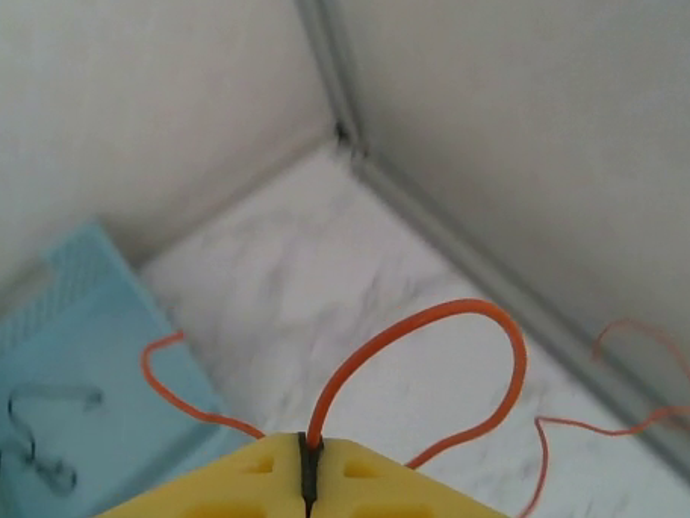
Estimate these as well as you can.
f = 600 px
Can you tell how far the point at (102, 177) is from the camera?
A) 1114 mm B) 584 mm C) 306 mm
B) 584 mm
the camera and the point at (457, 483) more than 1000 mm apart?
A) Yes B) No
B) No
Q: distance between the point at (65, 179) and the point at (454, 400)?
A) 413 mm B) 767 mm
A) 413 mm
For my depth test, please say which of the point at (454, 400) and the point at (622, 131) is the farther object.
A) the point at (622, 131) B) the point at (454, 400)
B) the point at (454, 400)
